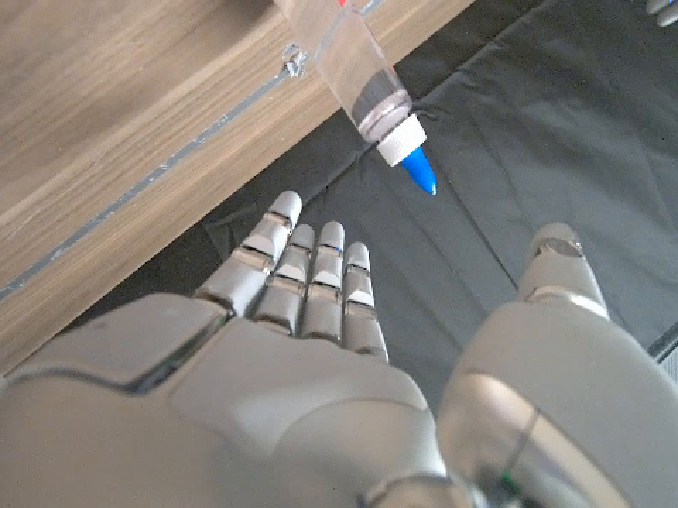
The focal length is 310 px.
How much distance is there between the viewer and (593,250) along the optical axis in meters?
0.655

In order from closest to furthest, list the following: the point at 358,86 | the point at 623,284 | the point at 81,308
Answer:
the point at 358,86, the point at 81,308, the point at 623,284

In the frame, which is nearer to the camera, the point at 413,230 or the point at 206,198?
the point at 206,198

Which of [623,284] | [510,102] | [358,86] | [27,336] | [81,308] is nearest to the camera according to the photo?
[358,86]

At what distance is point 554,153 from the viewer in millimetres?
624

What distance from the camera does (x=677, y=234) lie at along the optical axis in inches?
26.59

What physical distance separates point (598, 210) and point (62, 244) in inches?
34.85

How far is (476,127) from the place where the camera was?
0.600 m

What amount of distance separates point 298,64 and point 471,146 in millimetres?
432

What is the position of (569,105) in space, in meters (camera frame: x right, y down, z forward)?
(0.477, -0.283, 0.617)

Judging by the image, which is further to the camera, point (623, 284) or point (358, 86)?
point (623, 284)

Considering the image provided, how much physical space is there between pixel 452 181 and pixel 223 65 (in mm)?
487

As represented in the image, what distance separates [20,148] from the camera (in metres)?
0.171

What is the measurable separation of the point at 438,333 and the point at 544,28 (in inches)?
23.54

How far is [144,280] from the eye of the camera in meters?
0.569

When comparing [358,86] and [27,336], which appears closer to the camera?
[358,86]

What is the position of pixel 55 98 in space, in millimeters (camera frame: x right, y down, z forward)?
(-130, -67, 160)

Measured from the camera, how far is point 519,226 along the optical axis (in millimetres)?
631

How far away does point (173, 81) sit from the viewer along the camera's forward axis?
205mm

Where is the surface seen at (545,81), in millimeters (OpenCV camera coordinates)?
(417, -320, 607)

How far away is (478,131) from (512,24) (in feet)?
0.643

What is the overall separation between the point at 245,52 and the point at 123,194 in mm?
152

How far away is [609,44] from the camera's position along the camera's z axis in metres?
0.615
